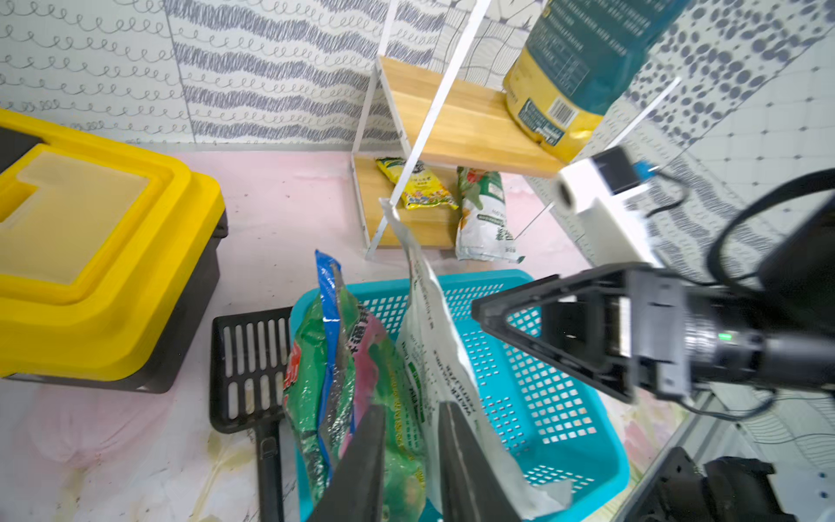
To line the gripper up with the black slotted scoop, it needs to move 19.7cm to the left.
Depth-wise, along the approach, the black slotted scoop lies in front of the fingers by 21.3cm.
